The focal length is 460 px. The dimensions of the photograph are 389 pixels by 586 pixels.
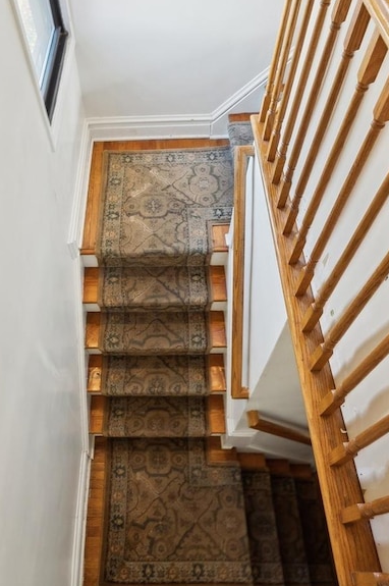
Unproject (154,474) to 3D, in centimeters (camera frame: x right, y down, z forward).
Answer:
(-26, 109, 290)

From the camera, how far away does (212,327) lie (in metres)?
2.86

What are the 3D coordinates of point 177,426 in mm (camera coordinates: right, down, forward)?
(-117, 808, 2916)

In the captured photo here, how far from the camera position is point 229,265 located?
273 centimetres

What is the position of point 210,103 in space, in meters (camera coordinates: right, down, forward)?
(0.11, -1.42, 3.33)

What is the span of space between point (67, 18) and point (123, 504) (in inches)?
114

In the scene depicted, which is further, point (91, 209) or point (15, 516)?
point (91, 209)

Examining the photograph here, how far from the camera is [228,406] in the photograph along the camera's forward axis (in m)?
2.80

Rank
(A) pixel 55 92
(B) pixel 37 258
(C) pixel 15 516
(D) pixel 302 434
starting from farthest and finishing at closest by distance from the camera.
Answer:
(D) pixel 302 434 → (A) pixel 55 92 → (B) pixel 37 258 → (C) pixel 15 516

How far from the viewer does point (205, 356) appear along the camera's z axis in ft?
9.62

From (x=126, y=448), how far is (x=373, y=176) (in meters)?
2.37

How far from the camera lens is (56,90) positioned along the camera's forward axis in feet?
7.54

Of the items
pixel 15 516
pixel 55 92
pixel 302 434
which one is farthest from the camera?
pixel 302 434

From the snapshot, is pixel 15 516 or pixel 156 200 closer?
pixel 15 516

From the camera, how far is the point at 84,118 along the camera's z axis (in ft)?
10.4

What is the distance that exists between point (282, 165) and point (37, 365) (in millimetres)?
1171

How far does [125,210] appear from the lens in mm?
3030

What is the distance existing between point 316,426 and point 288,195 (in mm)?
751

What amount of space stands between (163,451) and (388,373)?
214cm

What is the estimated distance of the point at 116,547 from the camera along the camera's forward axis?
2.71 meters

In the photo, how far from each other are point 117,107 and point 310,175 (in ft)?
7.40

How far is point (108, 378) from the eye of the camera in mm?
2835
